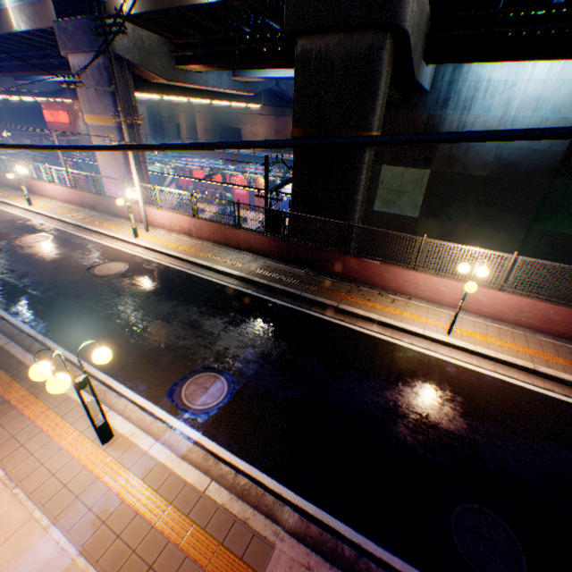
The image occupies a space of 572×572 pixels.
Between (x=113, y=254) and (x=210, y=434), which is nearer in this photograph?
(x=210, y=434)

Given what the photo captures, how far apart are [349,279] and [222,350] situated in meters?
5.78

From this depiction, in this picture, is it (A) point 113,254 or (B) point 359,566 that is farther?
(A) point 113,254

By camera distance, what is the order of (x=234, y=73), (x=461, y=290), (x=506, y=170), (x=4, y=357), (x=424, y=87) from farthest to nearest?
(x=234, y=73), (x=506, y=170), (x=424, y=87), (x=461, y=290), (x=4, y=357)

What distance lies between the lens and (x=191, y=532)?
4.30 metres

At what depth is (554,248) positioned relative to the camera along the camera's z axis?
1831 cm

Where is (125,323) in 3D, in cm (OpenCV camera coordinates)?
(-493, 117, 878)

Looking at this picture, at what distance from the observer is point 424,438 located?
5.97 m

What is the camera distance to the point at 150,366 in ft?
24.1

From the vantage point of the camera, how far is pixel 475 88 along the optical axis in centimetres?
1531

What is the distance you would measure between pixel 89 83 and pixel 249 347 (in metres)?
17.6

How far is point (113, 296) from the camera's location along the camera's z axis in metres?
10.1

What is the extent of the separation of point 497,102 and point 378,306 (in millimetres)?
14180

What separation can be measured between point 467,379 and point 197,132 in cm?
7510

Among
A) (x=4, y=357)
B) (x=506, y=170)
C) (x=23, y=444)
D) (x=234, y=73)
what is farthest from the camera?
(x=234, y=73)

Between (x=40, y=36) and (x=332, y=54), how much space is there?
22019 millimetres

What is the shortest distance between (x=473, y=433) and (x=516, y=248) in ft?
52.9

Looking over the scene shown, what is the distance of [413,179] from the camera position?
60.7 ft

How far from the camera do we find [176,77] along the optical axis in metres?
17.4

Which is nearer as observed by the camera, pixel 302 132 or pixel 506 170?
pixel 302 132

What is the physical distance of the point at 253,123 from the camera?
5656cm

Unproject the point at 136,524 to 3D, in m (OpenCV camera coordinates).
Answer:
(-2.28, 3.63, 4.36)

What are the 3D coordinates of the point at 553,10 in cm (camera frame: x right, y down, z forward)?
(886, -913, 947)
